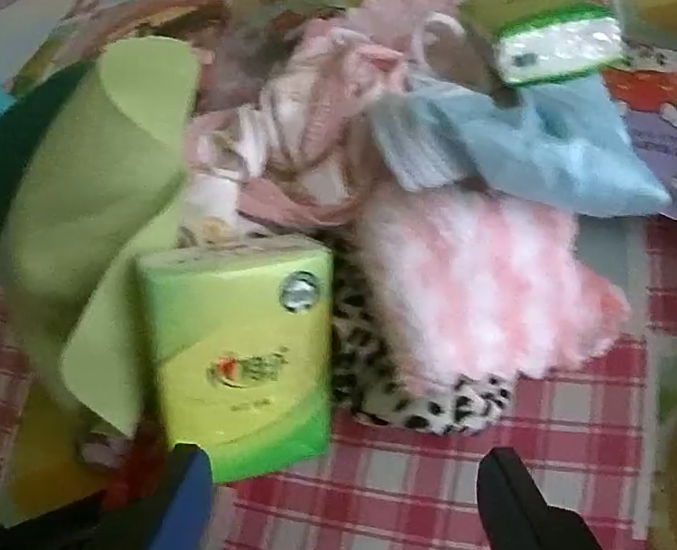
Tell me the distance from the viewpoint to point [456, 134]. 4.8 inches.
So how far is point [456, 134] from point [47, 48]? 15.7 inches.
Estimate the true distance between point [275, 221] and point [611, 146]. 3.6 inches.
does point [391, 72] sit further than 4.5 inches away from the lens Yes.
